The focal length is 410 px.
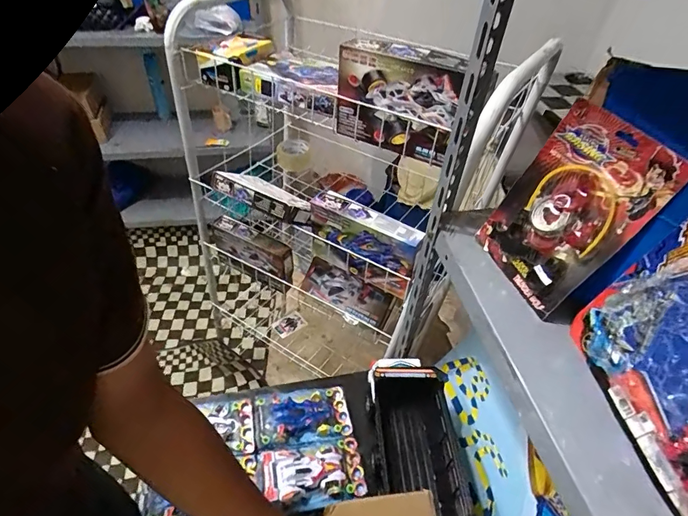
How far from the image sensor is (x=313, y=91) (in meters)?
0.750

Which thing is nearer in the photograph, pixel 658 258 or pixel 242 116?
pixel 658 258

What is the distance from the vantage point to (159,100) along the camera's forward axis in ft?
6.333

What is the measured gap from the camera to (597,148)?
45.3cm

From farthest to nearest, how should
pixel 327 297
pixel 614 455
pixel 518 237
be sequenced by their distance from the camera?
pixel 327 297 > pixel 518 237 > pixel 614 455

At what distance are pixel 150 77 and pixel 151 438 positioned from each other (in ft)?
6.322

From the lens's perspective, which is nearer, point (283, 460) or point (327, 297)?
point (283, 460)

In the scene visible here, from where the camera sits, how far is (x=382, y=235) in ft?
2.491

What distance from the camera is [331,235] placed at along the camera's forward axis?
83.9 centimetres

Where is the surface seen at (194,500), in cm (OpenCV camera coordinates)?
(-15.6, 25.2, 43.1)

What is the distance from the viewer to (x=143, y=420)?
392 millimetres

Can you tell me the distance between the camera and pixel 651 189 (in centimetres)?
40.3

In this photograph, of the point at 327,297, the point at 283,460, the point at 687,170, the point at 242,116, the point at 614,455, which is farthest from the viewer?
the point at 242,116

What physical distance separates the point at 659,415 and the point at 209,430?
0.445m

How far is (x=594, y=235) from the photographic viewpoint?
0.441 m

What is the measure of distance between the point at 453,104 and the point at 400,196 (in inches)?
54.55

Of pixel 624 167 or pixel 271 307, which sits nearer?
pixel 624 167

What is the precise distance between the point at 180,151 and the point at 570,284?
1945 millimetres

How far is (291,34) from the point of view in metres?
1.105

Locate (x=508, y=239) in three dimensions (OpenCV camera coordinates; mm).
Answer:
(211, -24, 530)

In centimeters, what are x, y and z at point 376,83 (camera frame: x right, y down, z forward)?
(5.1, -27.0, 63.9)

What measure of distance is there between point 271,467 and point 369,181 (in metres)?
1.679

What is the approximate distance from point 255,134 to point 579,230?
67.24 inches
